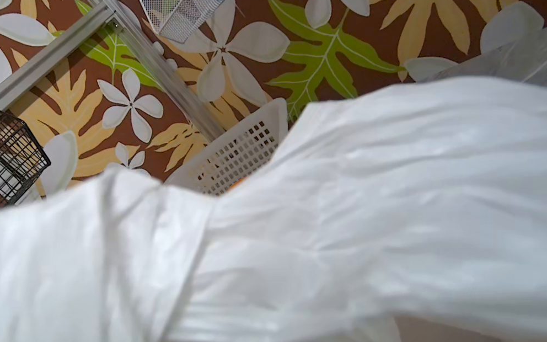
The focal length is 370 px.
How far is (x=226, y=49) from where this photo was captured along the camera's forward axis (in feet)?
2.348

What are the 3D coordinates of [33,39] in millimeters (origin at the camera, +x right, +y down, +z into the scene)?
(-421, -217, 599)

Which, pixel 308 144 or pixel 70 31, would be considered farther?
pixel 70 31

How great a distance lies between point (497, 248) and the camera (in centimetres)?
7.8

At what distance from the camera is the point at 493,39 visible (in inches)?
22.61

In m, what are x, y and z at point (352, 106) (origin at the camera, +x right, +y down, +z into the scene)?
(0.018, -0.015, 0.097)

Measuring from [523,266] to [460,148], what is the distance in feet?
0.079

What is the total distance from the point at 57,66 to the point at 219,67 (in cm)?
30.6

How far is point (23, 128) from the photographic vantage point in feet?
1.332

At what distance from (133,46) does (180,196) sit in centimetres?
76.5

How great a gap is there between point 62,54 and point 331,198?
684mm

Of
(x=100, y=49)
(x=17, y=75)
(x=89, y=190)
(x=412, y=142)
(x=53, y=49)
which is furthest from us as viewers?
(x=100, y=49)

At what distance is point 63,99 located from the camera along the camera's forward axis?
61.7cm

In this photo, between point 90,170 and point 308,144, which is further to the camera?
point 90,170

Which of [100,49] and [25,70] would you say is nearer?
[25,70]

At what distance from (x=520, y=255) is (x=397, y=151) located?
28mm

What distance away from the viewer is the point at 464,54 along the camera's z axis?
0.600 m

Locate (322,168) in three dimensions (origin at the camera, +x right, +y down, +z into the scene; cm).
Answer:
(1.0, 0.0, 8.8)

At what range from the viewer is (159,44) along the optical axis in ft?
2.499

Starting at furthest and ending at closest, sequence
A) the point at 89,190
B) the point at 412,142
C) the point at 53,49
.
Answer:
the point at 53,49 > the point at 412,142 > the point at 89,190

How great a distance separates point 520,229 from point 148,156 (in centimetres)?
71.9

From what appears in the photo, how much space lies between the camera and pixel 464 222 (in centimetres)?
8.1

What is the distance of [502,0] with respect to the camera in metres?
0.539
